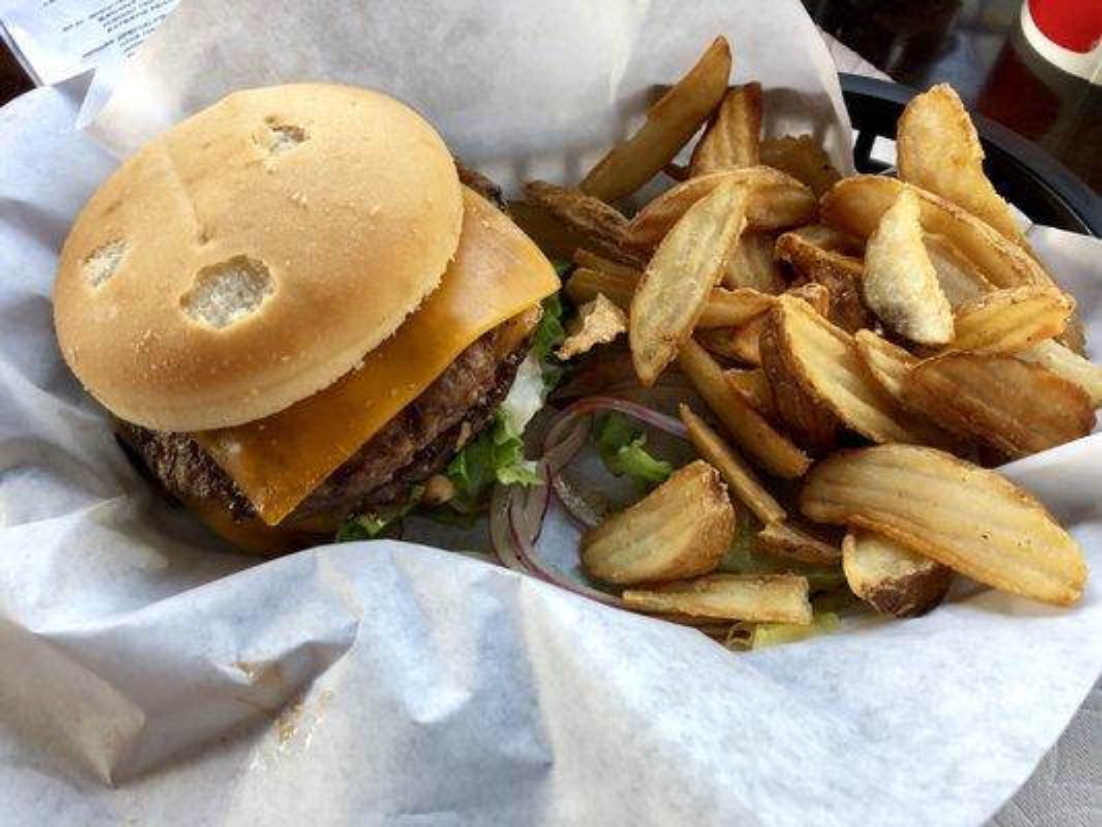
Tell me which of the melted cheddar cheese slice seen at (387, 371) and the black plastic basket seen at (999, 149) sits nearer to the lens. the melted cheddar cheese slice
What distance separates the beef patty seen at (375, 457) from the camera? Report lengths in centimeters. approximately 44.5 centimetres
Check: the potato wedge seen at (950, 517) nearer than 20 centimetres to camera? no
